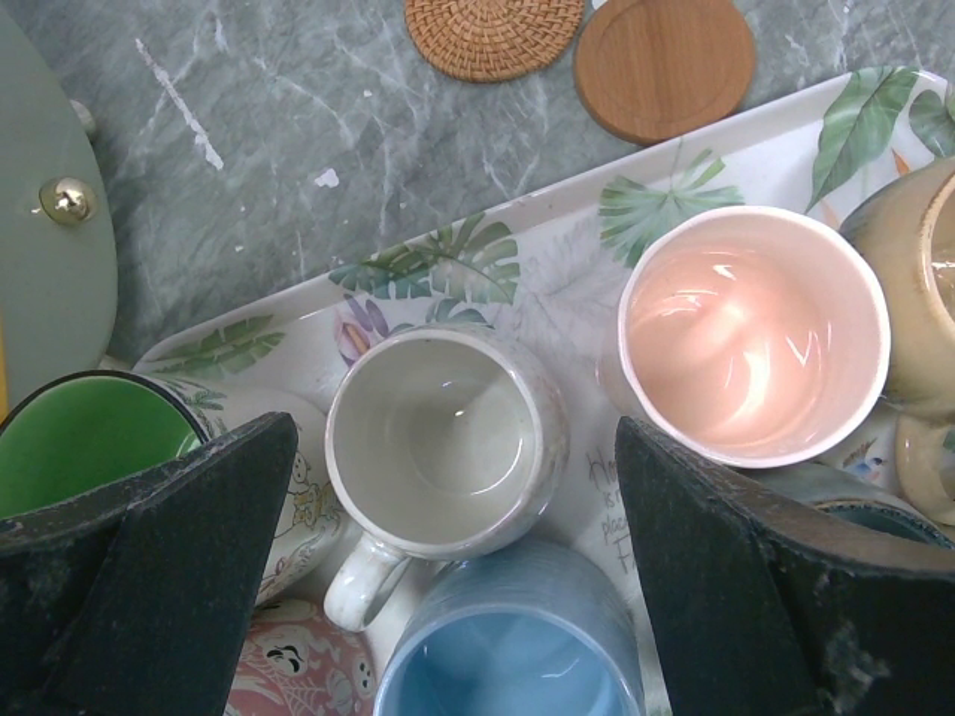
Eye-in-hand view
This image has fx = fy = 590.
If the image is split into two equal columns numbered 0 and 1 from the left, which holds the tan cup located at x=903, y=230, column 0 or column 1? Column 1.
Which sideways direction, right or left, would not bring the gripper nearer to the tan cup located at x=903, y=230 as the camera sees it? Left.
